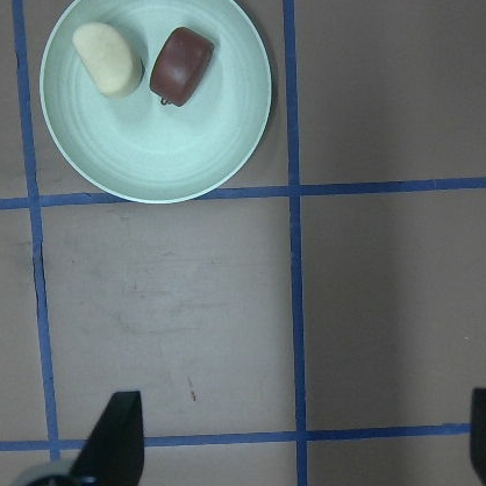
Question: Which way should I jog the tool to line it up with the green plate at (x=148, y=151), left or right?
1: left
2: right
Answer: 1

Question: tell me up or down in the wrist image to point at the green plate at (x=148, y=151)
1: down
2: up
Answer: 2

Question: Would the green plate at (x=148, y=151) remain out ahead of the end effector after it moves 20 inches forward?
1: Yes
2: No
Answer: 2

